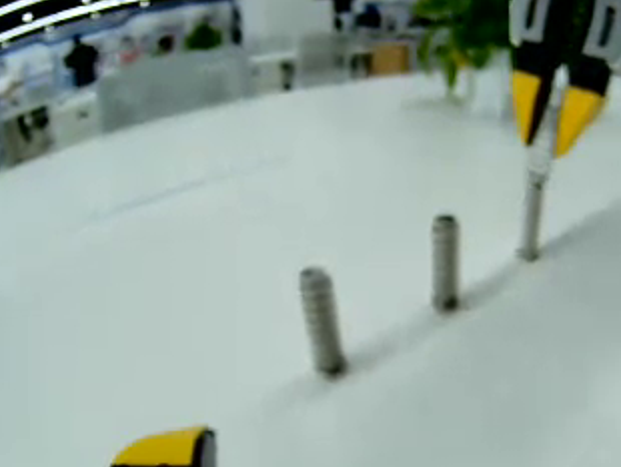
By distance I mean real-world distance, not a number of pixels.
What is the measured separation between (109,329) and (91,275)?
95mm

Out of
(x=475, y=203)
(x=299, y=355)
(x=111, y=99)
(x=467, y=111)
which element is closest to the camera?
(x=299, y=355)

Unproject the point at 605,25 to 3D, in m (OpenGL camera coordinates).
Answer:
(0.157, 0.122, -0.176)

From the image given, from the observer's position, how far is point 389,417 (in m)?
0.18

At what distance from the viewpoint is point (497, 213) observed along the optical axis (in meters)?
0.34

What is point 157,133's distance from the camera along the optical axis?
0.86 m

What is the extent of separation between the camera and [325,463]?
0.16 metres

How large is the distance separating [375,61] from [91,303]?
4.20 meters

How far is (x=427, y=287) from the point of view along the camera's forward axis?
261mm

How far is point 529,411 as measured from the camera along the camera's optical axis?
16.0cm

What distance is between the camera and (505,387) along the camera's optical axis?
0.18 metres

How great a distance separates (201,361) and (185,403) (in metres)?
0.03

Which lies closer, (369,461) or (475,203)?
(369,461)

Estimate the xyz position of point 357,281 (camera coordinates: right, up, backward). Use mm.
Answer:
(31, -32, -279)

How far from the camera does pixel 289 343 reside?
23.5 cm

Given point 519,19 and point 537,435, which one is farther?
point 519,19

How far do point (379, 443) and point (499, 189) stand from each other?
30.3 centimetres

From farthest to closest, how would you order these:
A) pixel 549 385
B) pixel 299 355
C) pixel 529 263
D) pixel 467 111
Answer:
pixel 467 111 → pixel 529 263 → pixel 299 355 → pixel 549 385

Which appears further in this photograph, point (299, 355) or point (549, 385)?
point (299, 355)

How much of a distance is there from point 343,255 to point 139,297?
0.16 meters

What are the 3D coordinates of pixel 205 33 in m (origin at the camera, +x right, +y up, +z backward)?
(-0.844, 1.392, -2.780)

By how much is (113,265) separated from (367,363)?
9.92 inches

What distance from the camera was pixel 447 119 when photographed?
673 millimetres
